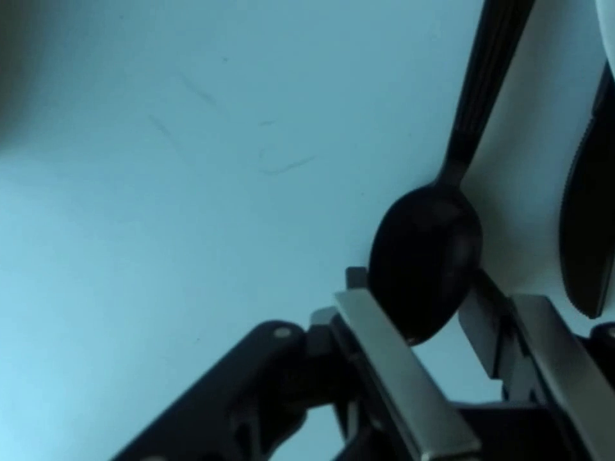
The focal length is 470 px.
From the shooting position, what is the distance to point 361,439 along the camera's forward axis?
8.6 centimetres

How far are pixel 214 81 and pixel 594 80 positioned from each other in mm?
116

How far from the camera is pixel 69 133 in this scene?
6.73 inches

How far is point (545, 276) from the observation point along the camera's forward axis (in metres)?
0.16

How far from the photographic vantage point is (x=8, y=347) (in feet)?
0.74

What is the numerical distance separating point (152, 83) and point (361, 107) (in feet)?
0.23

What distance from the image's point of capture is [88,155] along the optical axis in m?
0.17

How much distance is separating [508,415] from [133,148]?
14.4 cm

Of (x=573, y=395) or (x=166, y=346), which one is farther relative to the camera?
(x=166, y=346)

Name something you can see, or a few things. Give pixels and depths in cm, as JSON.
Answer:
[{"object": "black spoon", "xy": [428, 246], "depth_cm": 14.6}, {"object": "black knife", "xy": [600, 218], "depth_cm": 14.8}]

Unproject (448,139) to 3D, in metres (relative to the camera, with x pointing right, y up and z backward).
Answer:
(0.045, 0.029, -0.148)

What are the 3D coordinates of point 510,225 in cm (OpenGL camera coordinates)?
(7.0, 0.2, -15.7)

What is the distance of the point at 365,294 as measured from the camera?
0.440 feet

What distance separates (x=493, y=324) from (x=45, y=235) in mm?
171

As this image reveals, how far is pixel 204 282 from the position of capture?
19.0 centimetres

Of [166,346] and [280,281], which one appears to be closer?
[280,281]

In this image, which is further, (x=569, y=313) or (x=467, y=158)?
(x=569, y=313)

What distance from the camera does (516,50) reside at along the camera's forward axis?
0.13m
